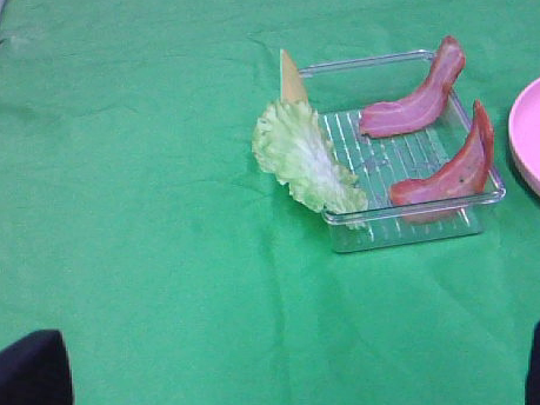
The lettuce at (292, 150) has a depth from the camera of forty-four centimetres.
